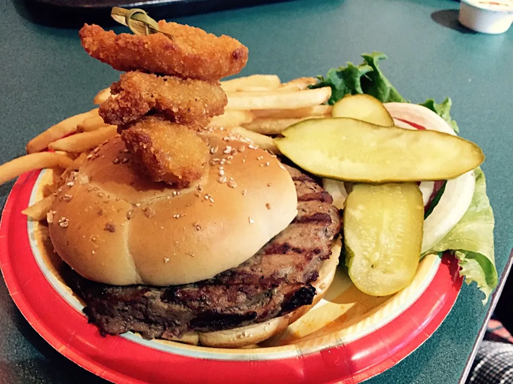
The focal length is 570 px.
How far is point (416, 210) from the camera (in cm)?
29.1
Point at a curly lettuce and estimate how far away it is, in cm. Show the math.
Position in the image: (479, 210)
Endpoints: (351, 63), (496, 285)
Span in the image = √((496 − 351)² + (285 − 63)²) = 265 px
Real span ≈ 14.2 cm
Distance from the camera = focal length × real span ÷ span in the image = 570 × 14.2 ÷ 265 = 30.5 cm
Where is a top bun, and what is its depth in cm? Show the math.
Position in the image: (170, 217)
Endpoints: (51, 232), (296, 198)
Span in the image = √((296 − 51)² + (232 − 198)²) = 247 px
Real span ≈ 10.8 cm
Distance from the camera = focal length × real span ÷ span in the image = 570 × 10.8 ÷ 247 = 24.9 cm
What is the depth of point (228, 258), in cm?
24.3
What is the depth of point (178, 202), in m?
0.25
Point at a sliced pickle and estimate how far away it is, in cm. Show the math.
Position in the image: (377, 151)
Endpoints: (276, 143), (482, 160)
Span in the image = √((482 − 276)² + (160 − 143)²) = 207 px
Real span ≈ 11.2 cm
Distance from the camera = focal length × real span ÷ span in the image = 570 × 11.2 ÷ 207 = 30.8 cm
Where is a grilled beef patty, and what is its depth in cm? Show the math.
Position in the image: (227, 287)
Endpoints: (101, 330), (338, 230)
Span in the image = √((338 − 101)² + (330 − 230)²) = 257 px
Real span ≈ 10.9 cm
Distance from the camera = focal length × real span ÷ span in the image = 570 × 10.9 ÷ 257 = 24.2 cm
